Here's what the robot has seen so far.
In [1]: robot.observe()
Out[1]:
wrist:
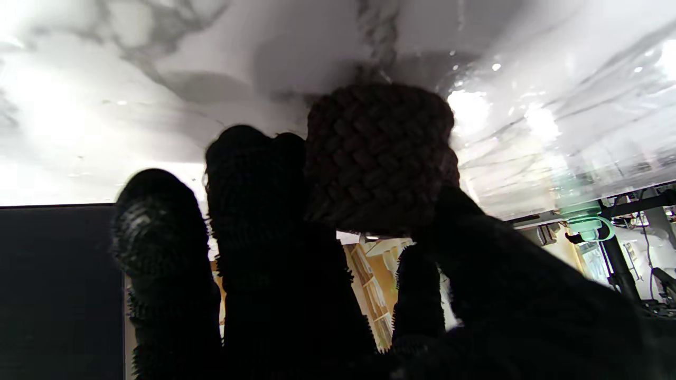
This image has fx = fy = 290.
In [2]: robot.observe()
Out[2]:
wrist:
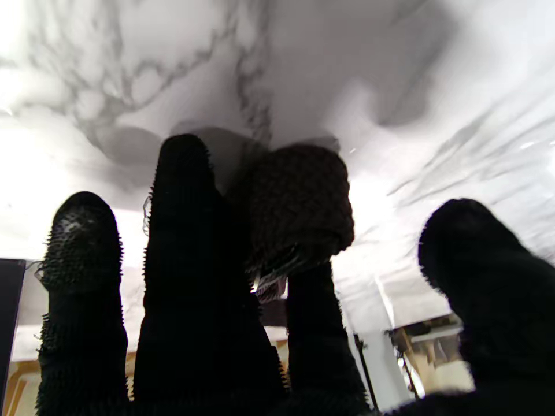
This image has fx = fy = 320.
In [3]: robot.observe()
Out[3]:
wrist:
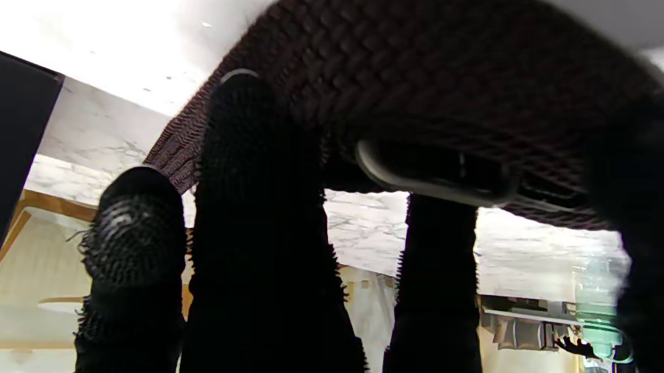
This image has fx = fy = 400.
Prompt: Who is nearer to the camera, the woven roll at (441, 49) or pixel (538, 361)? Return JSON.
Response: {"result": "woven roll at (441, 49)"}

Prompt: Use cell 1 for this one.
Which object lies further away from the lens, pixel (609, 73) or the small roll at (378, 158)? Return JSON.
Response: {"result": "pixel (609, 73)"}

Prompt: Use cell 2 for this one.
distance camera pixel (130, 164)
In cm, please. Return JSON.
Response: {"result_cm": 11}

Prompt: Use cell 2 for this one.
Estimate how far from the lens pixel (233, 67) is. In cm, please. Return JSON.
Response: {"result_cm": 9}

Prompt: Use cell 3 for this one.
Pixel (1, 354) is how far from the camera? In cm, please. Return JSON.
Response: {"result_cm": 49}

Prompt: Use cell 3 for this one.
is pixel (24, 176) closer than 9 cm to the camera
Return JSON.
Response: {"result": false}

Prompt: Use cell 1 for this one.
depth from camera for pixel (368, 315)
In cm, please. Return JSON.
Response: {"result_cm": 92}

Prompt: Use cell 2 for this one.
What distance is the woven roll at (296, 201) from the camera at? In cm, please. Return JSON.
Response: {"result_cm": 11}

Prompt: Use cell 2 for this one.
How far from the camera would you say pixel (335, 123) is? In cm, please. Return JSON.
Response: {"result_cm": 12}

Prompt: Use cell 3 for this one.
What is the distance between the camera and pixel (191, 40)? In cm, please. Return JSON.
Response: {"result_cm": 12}

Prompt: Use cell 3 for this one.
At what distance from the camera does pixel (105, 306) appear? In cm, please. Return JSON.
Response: {"result_cm": 9}

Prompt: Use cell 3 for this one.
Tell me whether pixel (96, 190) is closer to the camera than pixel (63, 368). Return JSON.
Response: {"result": true}

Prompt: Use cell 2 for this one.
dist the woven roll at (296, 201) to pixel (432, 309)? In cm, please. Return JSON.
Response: {"result_cm": 73}

